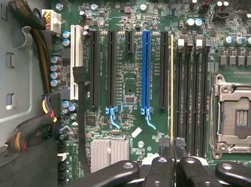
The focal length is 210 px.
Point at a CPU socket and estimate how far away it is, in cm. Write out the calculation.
Position in the image: (241, 115)
Edge pixels: (241, 152), (242, 83)
Size in the image = sqrt((242 - 241)^2 + (152 - 83)^2) = 69 px
True size ≈ 8.4 cm
Depth = focal length * true size / size in the image = 210 * 8.4 / 69 = 25.6 cm
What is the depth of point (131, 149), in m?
0.253
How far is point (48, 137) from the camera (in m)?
0.228
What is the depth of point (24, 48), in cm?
21.2
